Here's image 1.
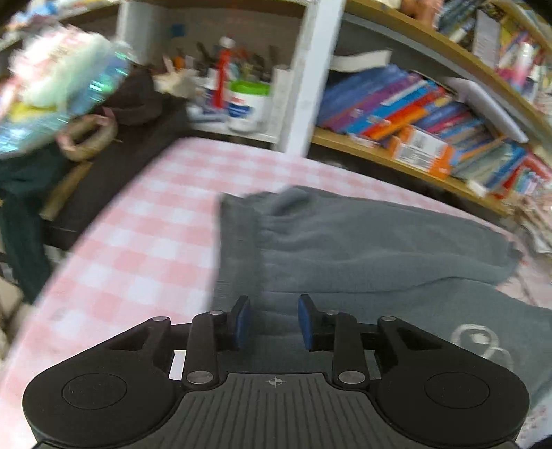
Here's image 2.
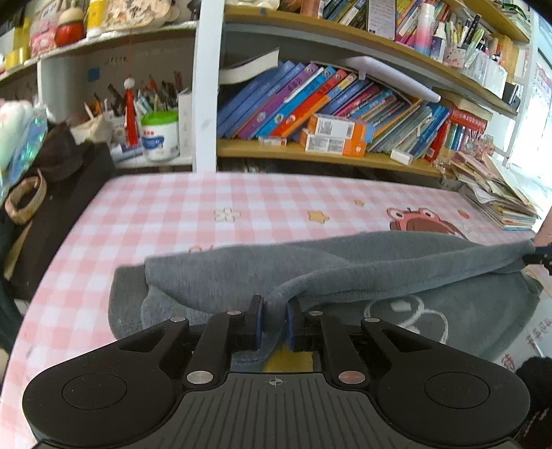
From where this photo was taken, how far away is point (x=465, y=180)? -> 55.8 centimeters.
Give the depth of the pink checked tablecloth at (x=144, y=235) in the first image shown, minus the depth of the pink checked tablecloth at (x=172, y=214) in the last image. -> -12.0 centimeters.
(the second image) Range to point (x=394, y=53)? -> 45.9 centimeters.
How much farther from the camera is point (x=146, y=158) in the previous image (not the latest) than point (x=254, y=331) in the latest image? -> 22.8 centimeters.
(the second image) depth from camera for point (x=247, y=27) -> 42.6 centimeters.
